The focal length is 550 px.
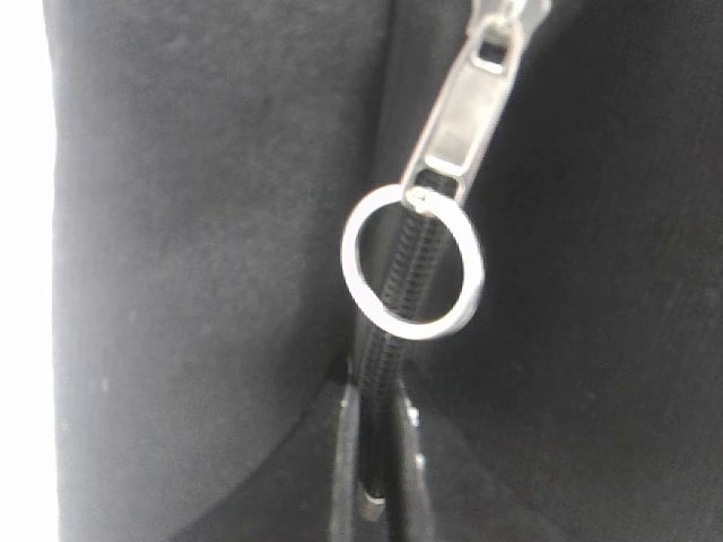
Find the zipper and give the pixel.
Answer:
[390,340]

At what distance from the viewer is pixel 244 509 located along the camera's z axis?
6.7 centimetres

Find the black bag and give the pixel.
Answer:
(205,283)

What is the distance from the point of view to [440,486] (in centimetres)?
7.3

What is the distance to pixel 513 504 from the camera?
6.9cm

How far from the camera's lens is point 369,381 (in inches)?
4.08

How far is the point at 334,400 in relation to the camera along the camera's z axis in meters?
0.10

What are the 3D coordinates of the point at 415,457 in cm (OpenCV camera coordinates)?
(0.7, 2.9, 8.0)

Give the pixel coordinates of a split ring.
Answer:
(412, 263)

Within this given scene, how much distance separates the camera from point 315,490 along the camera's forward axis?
71 mm

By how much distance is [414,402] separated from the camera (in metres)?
0.10

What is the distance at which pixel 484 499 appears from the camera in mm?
70

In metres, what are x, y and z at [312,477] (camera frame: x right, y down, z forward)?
(-0.007, 0.030, 0.075)
